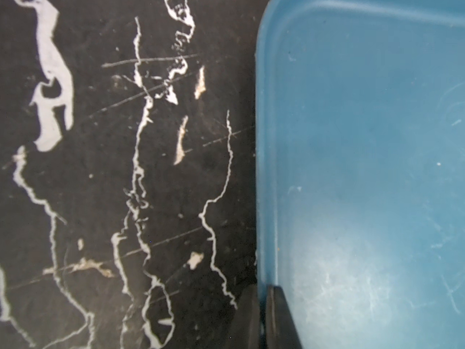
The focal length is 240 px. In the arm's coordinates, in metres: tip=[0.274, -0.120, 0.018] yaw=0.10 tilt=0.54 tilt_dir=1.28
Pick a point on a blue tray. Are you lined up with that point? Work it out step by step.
Blue tray: pixel (440, 96)
Where the gripper would land: (259, 287)
Error right in the picture ≈ 0.086 m
Error up in the picture ≈ 0.080 m
Picture right, in the arm's axes = (cos(yaw), sin(yaw)) = (cos(0.10), sin(0.10)) = (0.995, 0.100)
Picture up, in the arm's axes = (-sin(yaw), cos(yaw)) = (-0.100, 0.995)
Move = error right * picture right + error up * picture up = 0.086 * (0.995, 0.100) + 0.080 * (-0.100, 0.995) = (0.078, 0.088) m
Goal = tip + move = (0.274, -0.120) + (0.078, 0.088) = (0.352, -0.032) m
Distance to move = sqrt(0.078^2 + 0.088^2) = 0.118 m
Lined up (within 0.02 m)? 0.118 >= 0.02, so no
